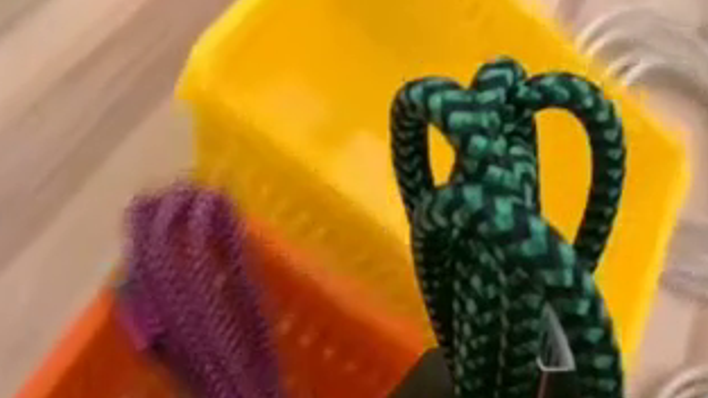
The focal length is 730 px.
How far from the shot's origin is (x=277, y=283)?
0.593 feet

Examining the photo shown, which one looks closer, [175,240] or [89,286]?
[175,240]

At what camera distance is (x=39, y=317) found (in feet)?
0.713

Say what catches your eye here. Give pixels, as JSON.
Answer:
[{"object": "purple cable", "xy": [202, 331]}, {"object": "bundled green cable", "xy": [503, 277]}]

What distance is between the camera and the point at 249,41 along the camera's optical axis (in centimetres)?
21.3

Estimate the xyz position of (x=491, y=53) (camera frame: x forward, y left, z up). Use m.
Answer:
(0.272, -0.051, 0.054)

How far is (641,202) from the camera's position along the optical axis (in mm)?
259

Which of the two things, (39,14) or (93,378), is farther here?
(39,14)

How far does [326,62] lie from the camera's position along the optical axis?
0.288m

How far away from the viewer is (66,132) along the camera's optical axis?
24.3 centimetres

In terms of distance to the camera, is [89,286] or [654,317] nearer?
[89,286]

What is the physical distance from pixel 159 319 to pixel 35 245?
8.8cm

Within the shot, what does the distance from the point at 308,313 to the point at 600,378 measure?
0.124 metres

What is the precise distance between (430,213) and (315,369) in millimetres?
133

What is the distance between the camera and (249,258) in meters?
0.159

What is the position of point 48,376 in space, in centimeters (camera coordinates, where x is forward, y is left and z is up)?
(14.6, 5.9, -3.5)

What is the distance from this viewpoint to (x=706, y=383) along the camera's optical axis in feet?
1.016

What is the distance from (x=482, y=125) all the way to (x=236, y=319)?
101mm
